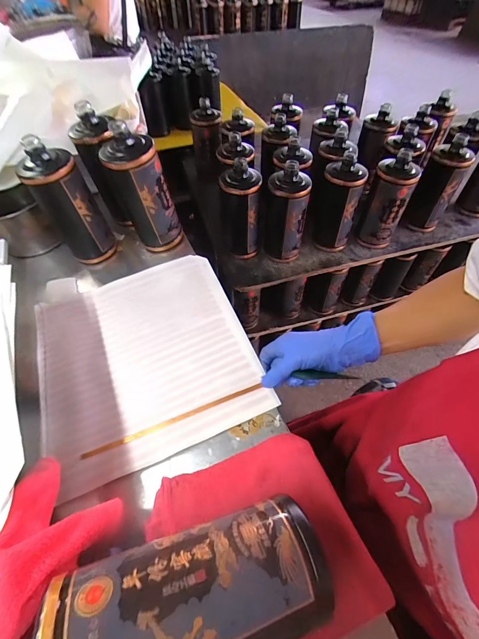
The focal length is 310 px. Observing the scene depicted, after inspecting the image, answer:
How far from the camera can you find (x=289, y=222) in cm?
59.2

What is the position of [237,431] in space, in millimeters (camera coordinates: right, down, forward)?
(-3, 133, 364)

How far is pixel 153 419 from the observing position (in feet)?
1.230

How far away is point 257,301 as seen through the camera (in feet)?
2.403

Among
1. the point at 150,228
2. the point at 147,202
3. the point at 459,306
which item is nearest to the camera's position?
the point at 459,306

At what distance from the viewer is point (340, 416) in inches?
18.19

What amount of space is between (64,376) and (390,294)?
0.806 metres

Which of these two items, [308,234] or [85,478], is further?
[308,234]

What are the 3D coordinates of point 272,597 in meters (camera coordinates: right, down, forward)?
(0.020, 0.167, 0.185)

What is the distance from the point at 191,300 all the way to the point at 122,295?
0.114 meters

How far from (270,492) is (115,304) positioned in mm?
352

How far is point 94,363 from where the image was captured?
1.405 ft

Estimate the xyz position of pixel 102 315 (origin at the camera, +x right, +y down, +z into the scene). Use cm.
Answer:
(-21.2, -0.6, 47.7)

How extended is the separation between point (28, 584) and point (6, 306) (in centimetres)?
26.5

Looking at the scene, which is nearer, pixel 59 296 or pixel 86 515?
pixel 86 515

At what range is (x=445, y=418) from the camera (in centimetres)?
24.7

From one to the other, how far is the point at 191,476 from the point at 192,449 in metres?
0.052

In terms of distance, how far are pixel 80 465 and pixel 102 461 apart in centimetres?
2.5

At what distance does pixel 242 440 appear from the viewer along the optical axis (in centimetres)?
35.8

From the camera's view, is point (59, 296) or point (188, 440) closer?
point (188, 440)

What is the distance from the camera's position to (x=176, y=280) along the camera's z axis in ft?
1.631

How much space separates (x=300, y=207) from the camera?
57.1cm

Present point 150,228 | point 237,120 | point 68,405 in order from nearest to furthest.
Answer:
1. point 68,405
2. point 150,228
3. point 237,120
